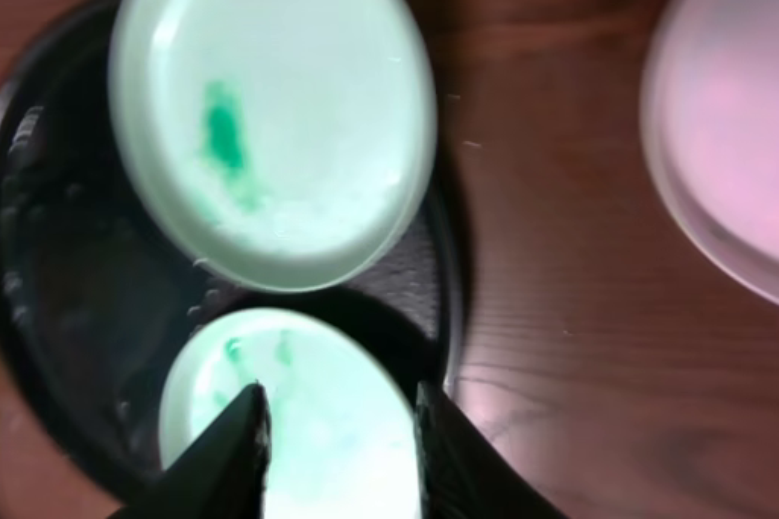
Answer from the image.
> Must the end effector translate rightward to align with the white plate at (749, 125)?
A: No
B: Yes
B: Yes
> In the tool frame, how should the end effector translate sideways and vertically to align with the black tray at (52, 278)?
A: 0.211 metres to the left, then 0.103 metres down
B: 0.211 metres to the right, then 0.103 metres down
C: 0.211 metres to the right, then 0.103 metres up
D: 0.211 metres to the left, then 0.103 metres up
A: 0.211 metres to the left, then 0.103 metres down
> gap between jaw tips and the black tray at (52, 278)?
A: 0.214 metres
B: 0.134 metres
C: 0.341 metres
C: 0.341 metres
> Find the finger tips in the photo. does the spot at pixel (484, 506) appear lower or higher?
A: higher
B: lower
B: lower
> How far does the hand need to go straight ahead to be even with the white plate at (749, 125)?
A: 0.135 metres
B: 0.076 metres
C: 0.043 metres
A: 0.135 metres
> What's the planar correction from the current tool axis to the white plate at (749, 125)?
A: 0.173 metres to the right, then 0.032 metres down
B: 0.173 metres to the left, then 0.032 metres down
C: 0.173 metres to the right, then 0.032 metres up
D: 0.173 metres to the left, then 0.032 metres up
C: 0.173 metres to the right, then 0.032 metres up
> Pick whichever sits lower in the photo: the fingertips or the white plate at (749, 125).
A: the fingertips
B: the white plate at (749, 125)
A: the fingertips
